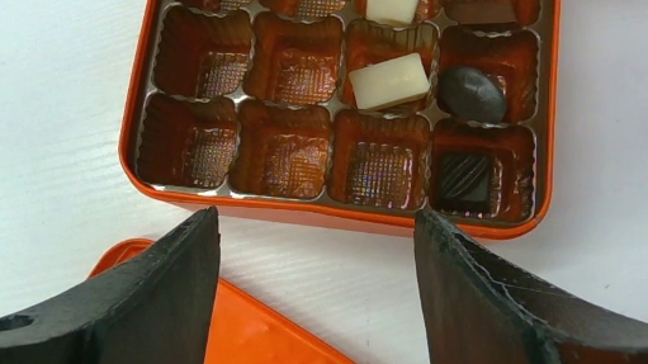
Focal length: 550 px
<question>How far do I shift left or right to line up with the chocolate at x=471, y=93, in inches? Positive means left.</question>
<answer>-2.8</answer>
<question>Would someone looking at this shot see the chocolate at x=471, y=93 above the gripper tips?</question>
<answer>yes</answer>
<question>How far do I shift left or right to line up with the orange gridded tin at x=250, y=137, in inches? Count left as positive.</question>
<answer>1.3</answer>
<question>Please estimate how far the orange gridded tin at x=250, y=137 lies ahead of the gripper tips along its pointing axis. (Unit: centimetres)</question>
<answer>9.2</answer>
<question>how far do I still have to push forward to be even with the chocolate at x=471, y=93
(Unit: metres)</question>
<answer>0.103</answer>
